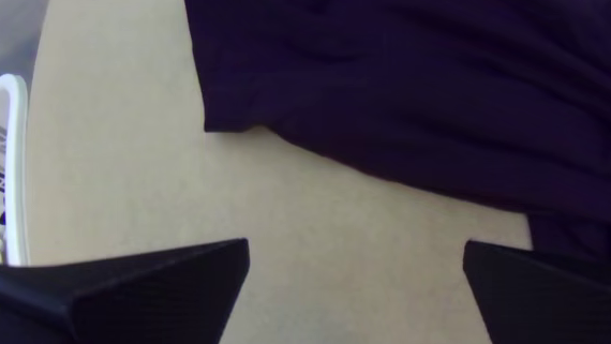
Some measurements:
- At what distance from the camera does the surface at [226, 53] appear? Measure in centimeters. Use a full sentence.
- The distance between the lens and the surface at [226, 53] is 22.3 cm.
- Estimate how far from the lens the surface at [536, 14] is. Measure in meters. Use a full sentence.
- The surface at [536, 14] appears at a camera distance of 0.165 m.
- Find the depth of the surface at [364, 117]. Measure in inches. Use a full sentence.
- The surface at [364, 117] appears at a camera distance of 7.3 in.
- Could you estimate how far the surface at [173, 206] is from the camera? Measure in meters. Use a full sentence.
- In camera coordinates, the surface at [173, 206] has a depth of 0.225 m.
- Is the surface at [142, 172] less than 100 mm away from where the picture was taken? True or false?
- false
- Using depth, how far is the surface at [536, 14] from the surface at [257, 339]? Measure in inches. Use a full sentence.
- The surface at [536, 14] and the surface at [257, 339] sit about 9.7 in from each other.
